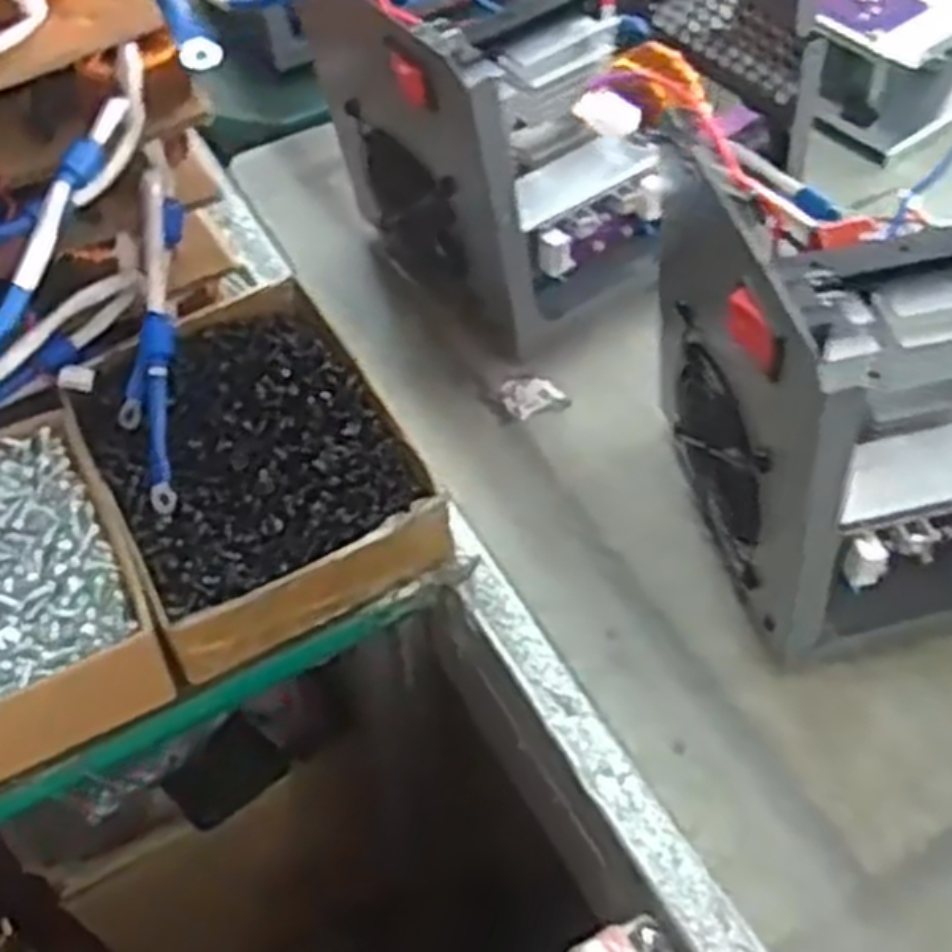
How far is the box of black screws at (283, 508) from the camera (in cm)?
56.6
